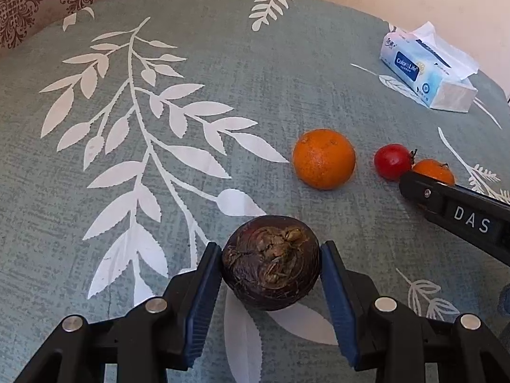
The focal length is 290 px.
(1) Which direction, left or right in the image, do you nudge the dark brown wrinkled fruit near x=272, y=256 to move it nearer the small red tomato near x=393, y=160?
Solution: right
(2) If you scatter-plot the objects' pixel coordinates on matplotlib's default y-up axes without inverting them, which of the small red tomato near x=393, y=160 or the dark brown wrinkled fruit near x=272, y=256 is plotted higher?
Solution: the dark brown wrinkled fruit
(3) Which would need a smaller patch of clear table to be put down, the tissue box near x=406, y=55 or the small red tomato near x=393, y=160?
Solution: the small red tomato
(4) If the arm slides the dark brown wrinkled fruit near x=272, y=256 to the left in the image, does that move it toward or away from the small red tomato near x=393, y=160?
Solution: away from
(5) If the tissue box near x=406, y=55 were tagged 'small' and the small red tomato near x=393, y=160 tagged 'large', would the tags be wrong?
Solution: yes
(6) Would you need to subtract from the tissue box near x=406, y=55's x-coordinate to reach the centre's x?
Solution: yes
